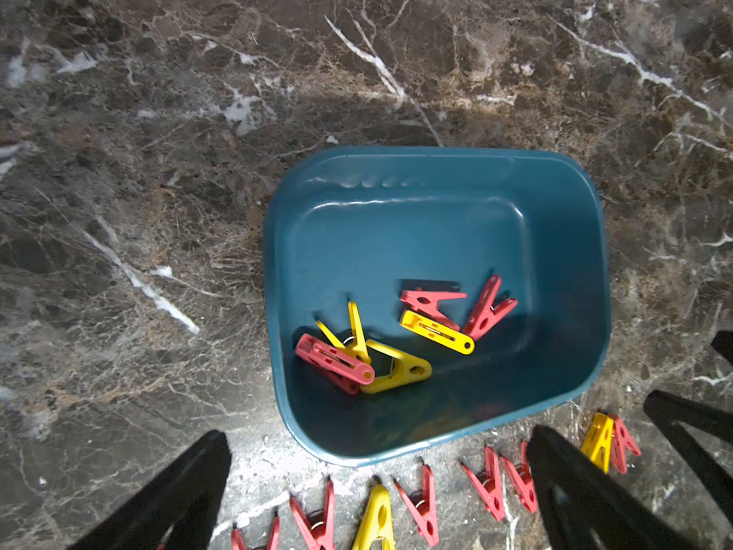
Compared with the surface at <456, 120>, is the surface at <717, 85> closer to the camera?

No.

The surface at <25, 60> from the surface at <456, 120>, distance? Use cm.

28.7

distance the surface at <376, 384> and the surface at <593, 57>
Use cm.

38.4

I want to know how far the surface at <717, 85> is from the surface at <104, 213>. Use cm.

67.7

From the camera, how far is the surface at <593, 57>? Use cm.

31.5

